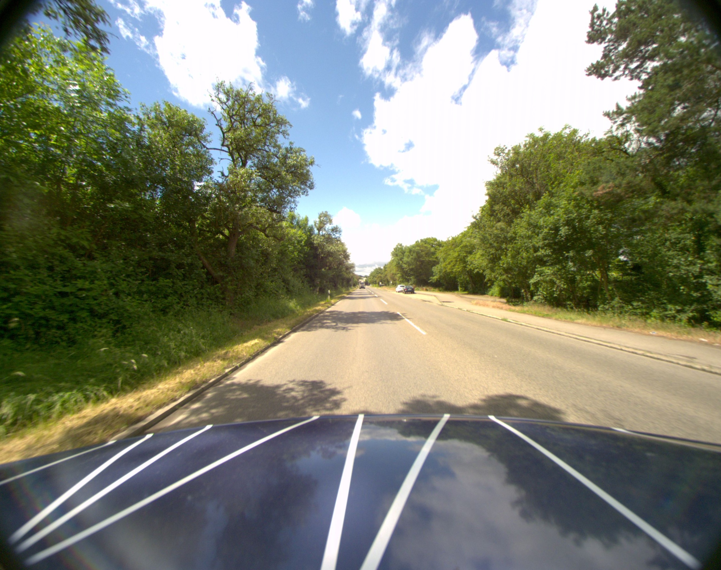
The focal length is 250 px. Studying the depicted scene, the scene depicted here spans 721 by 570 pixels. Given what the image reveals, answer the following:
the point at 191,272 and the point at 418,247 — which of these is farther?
the point at 418,247

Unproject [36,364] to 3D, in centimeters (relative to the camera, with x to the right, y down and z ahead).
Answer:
(-610, 143, 475)

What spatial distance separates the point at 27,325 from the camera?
15.4 feet

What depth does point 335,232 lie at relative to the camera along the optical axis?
30942 millimetres

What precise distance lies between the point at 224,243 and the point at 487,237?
1657 centimetres

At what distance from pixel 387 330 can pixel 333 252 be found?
19.9 metres

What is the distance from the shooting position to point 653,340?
721cm

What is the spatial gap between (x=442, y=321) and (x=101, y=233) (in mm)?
12824

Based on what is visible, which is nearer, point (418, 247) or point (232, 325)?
point (232, 325)

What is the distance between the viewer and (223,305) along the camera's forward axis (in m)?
10.8

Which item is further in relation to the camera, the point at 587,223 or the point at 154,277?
the point at 587,223

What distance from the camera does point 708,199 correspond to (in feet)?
22.5

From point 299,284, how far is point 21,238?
19154 millimetres

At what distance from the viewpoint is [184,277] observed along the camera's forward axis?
9706mm

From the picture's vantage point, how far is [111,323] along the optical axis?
5.98 meters

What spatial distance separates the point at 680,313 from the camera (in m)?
8.10

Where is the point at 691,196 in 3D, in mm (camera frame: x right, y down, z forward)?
(9279, -2567, 7124)

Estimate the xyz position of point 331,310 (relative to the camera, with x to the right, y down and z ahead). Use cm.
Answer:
(-200, 149, 1694)

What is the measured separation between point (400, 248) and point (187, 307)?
58.2 meters

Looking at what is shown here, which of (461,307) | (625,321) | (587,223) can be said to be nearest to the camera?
(625,321)

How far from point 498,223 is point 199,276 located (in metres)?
18.0

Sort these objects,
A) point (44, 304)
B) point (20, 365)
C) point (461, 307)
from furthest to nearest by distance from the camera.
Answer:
point (461, 307), point (44, 304), point (20, 365)

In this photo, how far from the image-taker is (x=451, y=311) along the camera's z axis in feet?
50.3
